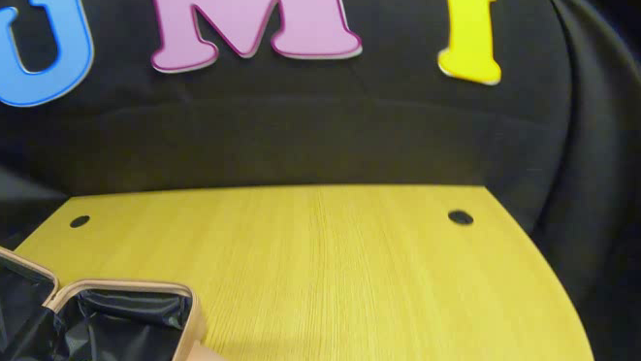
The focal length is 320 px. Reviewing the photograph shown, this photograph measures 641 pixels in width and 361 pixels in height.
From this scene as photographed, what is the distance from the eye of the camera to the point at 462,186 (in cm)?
72.6

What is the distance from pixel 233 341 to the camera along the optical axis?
327mm

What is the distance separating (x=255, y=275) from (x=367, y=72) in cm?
44.3

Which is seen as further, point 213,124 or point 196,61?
point 213,124

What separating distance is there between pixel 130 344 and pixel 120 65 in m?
0.517

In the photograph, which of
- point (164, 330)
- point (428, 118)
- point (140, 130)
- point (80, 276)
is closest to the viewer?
point (164, 330)

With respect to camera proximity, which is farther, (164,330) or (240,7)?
(240,7)

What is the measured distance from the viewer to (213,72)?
1.588 feet

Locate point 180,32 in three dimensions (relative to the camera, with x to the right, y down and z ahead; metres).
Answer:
(-0.200, -0.293, 0.424)

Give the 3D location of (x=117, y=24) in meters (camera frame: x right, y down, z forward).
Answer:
(-0.302, -0.330, 0.385)

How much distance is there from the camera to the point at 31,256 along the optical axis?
42.4 cm

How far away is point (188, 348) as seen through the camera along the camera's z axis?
0.256m

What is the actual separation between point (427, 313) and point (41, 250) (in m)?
0.759

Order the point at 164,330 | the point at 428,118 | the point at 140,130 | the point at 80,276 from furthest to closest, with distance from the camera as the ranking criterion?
the point at 428,118, the point at 140,130, the point at 80,276, the point at 164,330

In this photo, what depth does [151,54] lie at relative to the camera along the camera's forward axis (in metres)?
0.437

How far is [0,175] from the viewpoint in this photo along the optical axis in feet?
1.510

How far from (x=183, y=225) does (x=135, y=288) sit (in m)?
0.241

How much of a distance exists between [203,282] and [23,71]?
1.943 feet

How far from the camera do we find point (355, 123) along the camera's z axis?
597 millimetres

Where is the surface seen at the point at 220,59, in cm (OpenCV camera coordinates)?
(-14.9, -24.0, 47.3)

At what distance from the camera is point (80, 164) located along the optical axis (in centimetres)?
53.4

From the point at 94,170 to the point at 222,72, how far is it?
0.383 m

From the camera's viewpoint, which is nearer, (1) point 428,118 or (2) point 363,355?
(2) point 363,355
